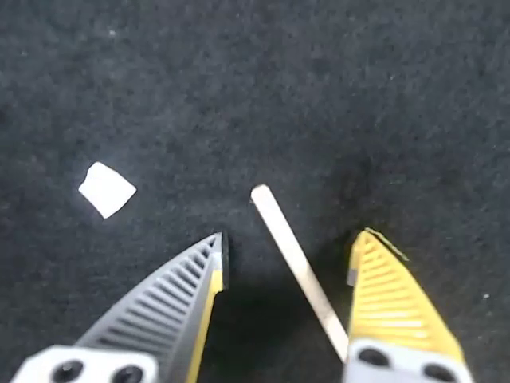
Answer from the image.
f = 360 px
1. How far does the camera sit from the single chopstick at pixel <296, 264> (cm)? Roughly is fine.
12 cm
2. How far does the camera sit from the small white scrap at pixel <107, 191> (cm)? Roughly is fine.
11 cm
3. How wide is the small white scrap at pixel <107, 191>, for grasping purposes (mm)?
15 mm
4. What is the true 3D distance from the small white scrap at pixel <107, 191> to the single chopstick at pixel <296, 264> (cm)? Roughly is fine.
6 cm
